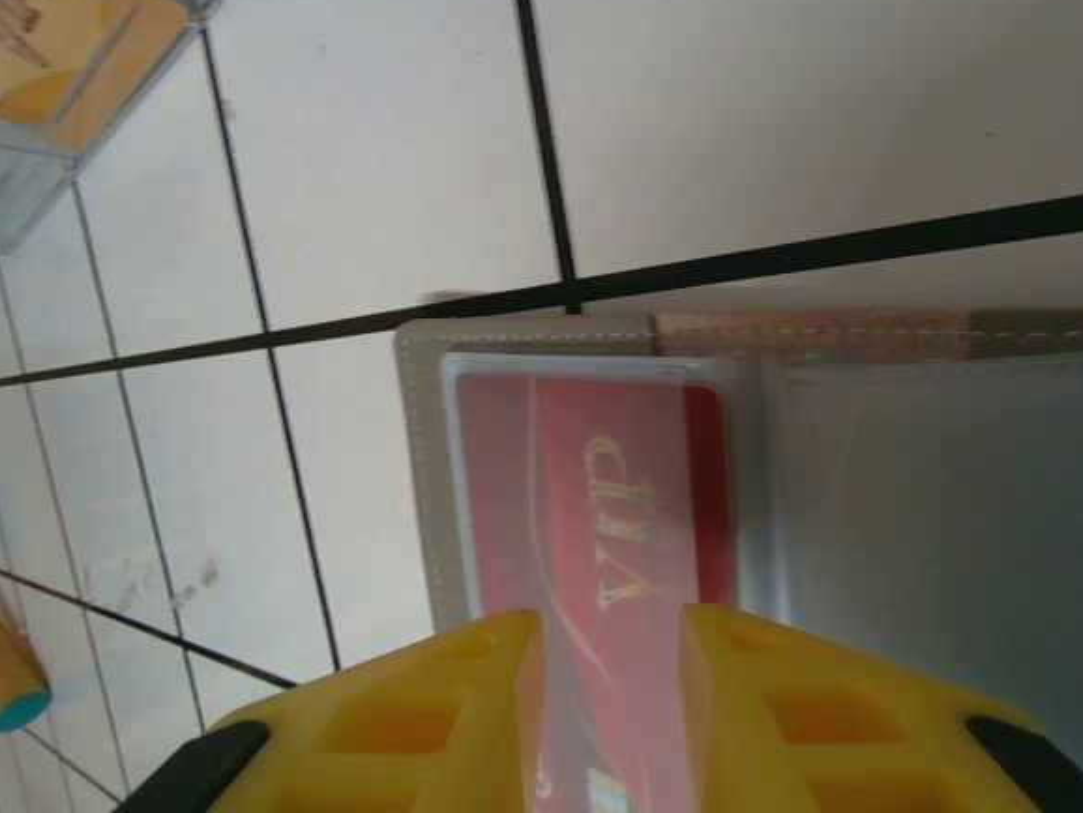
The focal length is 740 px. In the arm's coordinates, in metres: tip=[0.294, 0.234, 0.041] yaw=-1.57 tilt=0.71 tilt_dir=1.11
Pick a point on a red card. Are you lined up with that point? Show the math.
Red card: pixel (598, 480)
Where the gripper would land if it went straight down: (693, 586)
Offset right in the picture ≈ -0.016 m
Offset up in the picture ≈ 0.014 m
Picture right, in the arm's axes = (cos(yaw), sin(yaw)) = (cos(-1.57), sin(-1.57)) = (0.001, -1.000)
Picture up, in the arm's axes = (-sin(yaw), cos(yaw)) = (1.000, 0.001)
Move = offset right * picture right + offset up * picture up = -0.016 * (0.001, -1.000) + 0.014 * (1.000, 0.001) = (0.014, 0.016) m
New position = tip + move = (0.294, 0.234) + (0.014, 0.016) = (0.308, 0.250) m
Length of the move = sqrt(0.014^2 + 0.016^2) = 0.021 m
Lined up (within 0.02 m)? 0.021 >= 0.02, so no
